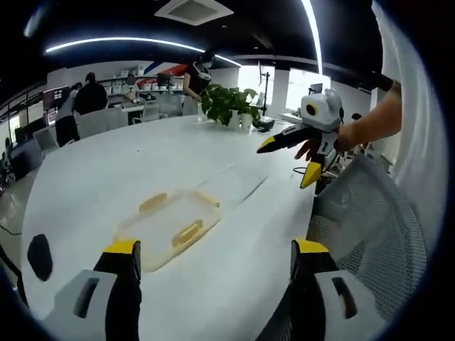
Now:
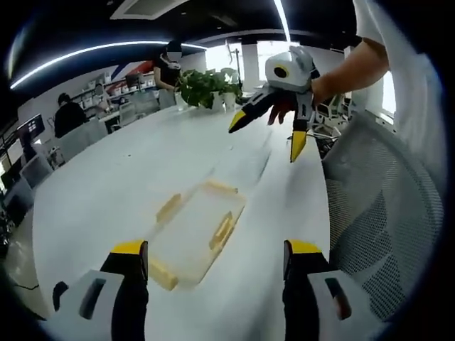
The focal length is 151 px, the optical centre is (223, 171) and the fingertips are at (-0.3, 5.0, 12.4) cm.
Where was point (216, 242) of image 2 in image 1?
[179, 242]
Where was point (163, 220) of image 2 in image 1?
[145, 212]
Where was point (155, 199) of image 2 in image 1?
[145, 193]
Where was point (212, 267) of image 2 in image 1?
[171, 262]
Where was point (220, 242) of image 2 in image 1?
[183, 243]
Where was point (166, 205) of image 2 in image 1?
[151, 199]
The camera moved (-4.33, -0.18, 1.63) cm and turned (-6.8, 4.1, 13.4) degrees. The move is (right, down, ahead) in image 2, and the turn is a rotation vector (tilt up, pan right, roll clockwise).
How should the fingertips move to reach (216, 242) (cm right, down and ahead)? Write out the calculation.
In image 1: (179, 242)
Lens distortion: too large to triangulate
Depth by eye ≈ 17.5 cm
Right of the camera ≈ -0.9 cm
Down from the camera ≈ 8.9 cm
From the fingertips = (right, down, depth) − fingertips = (-0.9, 8.9, 17.5) − (-0.3, 5.0, 12.4) = (-0.6, 3.9, 5.1) cm
Between the fingers? no
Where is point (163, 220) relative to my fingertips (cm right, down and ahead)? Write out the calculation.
In image 1: (145, 212)
Lens distortion: too large to triangulate
Depth by eye ≈ 22.4 cm
Right of the camera ≈ -9.9 cm
Down from the camera ≈ 8.0 cm
From the fingertips = (right, down, depth) − fingertips = (-9.9, 8.0, 22.4) − (-0.3, 5.0, 12.4) = (-9.6, 3.0, 10.0) cm
Between the fingers? no
